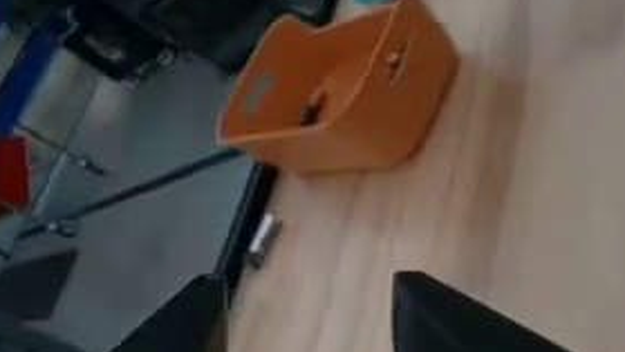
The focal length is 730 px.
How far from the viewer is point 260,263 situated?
2.086 feet

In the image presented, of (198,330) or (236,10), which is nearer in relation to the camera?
(198,330)

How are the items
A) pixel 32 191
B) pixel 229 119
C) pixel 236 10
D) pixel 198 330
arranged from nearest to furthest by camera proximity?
pixel 198 330 < pixel 229 119 < pixel 236 10 < pixel 32 191

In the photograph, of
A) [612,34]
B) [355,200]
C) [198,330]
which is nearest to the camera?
[198,330]

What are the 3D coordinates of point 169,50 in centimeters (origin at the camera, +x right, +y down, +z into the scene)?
(-81.1, -70.3, 401.5)

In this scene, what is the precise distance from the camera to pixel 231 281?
2.117 feet

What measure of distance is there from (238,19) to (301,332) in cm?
272.1

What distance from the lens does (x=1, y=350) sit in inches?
110.50

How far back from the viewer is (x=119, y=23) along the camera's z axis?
3926 mm

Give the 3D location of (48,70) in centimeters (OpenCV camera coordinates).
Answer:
(-162.6, -64.7, 430.6)

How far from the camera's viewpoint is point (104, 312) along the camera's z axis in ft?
9.887

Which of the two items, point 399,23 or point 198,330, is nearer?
point 198,330

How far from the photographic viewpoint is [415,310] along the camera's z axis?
94mm

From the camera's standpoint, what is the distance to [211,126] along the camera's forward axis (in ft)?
10.498

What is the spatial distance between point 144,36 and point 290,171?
349.9 cm

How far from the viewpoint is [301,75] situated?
69.0cm

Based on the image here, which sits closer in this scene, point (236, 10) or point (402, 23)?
point (402, 23)

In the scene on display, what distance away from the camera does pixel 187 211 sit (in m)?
2.921

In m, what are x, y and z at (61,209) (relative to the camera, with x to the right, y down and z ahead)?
(-1.451, 0.194, 4.055)

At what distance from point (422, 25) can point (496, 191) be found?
14.9 centimetres

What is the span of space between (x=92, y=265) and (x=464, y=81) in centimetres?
311.9

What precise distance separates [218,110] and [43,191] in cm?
142.6

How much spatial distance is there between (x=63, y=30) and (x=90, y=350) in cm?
199.0
